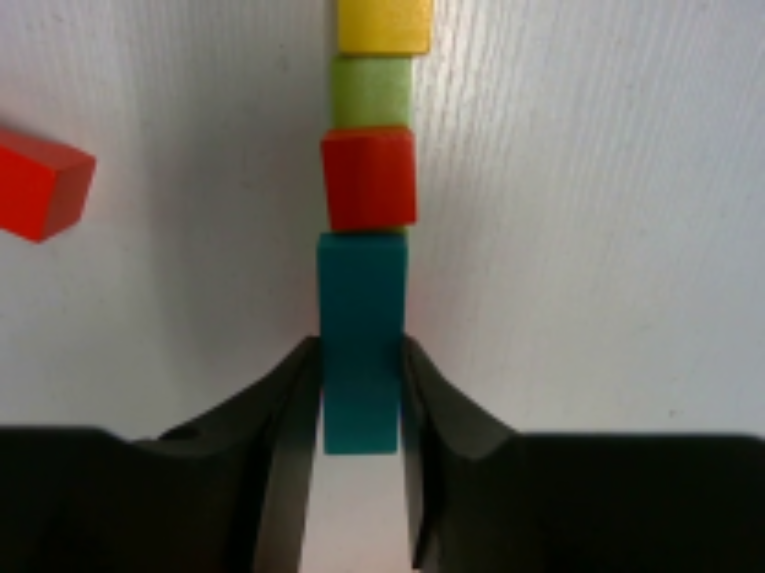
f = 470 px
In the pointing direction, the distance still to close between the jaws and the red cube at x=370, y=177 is 24 mm.
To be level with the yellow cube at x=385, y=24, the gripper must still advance 52 mm.
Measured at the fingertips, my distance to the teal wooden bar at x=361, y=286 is 23 mm.
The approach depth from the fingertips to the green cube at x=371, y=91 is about 54 mm.
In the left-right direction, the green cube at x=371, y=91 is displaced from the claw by 3 mm right.
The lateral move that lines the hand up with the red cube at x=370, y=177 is 3 mm right.
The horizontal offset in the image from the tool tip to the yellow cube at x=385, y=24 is 7 mm right.
